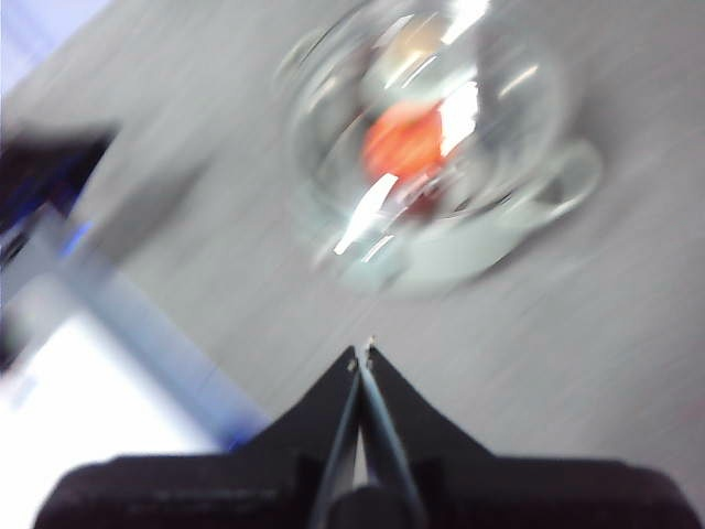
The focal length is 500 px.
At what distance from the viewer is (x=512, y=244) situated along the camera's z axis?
1.507 ft

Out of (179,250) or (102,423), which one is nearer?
(102,423)

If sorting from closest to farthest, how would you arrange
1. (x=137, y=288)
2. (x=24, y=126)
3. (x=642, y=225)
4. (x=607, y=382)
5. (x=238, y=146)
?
(x=607, y=382), (x=642, y=225), (x=137, y=288), (x=238, y=146), (x=24, y=126)

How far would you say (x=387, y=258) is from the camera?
423mm

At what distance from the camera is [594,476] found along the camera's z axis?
5.6cm

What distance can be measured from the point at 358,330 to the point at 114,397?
0.260 m

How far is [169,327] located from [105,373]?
7.8cm

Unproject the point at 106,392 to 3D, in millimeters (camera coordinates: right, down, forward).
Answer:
(-262, 134, 514)

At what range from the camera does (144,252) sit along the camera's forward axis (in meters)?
0.578

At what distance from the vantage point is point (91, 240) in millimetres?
598

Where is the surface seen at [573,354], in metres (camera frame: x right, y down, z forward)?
(0.194, 0.084, 0.457)

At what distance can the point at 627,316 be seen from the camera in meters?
0.463

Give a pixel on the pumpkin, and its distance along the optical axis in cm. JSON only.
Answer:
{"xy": [405, 140], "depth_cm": 45.1}

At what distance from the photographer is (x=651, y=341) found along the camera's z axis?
1.479ft

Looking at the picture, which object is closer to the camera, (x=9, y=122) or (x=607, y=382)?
(x=607, y=382)

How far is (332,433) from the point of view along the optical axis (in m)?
0.085

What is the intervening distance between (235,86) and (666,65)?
20.61 inches

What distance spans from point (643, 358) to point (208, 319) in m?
0.425
